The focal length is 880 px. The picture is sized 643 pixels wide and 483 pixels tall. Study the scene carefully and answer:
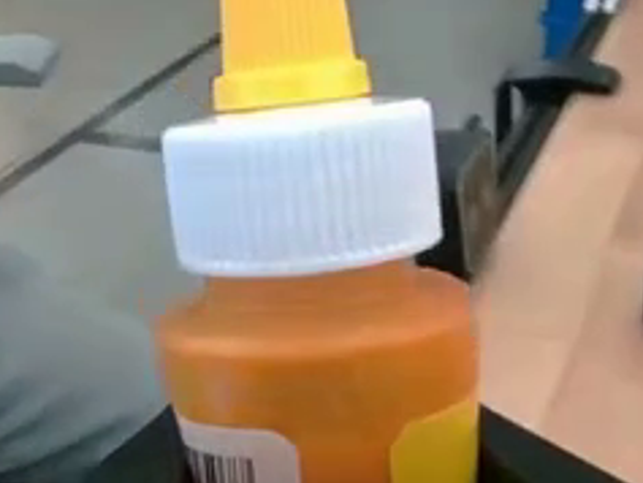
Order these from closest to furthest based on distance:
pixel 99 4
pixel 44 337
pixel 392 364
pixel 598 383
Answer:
1. pixel 392 364
2. pixel 598 383
3. pixel 44 337
4. pixel 99 4

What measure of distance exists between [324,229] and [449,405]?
2.1 cm

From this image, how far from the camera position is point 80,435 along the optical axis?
719mm

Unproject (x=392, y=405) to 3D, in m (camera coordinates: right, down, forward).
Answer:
(0.006, 0.015, 0.079)

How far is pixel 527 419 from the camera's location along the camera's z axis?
290 millimetres

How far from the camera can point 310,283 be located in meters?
0.081

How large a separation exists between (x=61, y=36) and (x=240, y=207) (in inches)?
138.77

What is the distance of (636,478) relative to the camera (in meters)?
0.267

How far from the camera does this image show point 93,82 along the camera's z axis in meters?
2.919

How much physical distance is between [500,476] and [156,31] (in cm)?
337.6

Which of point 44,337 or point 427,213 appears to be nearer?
point 427,213

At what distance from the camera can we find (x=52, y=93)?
2889mm

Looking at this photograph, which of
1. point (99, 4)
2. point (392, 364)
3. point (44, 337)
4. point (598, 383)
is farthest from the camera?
point (99, 4)

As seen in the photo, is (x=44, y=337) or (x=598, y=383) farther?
(x=44, y=337)

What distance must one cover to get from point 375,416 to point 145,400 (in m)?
0.689

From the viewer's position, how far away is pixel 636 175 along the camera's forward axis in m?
0.420

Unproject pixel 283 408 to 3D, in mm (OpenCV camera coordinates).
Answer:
(-4, 15, 78)

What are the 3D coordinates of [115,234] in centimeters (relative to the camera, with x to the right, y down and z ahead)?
(-49.7, -1.6, 206.2)

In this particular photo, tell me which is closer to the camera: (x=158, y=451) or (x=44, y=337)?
(x=158, y=451)

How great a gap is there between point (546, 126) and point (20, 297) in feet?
1.588

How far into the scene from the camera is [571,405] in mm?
294

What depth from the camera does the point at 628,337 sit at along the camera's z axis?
32.1cm

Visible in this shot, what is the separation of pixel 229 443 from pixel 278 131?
29 mm
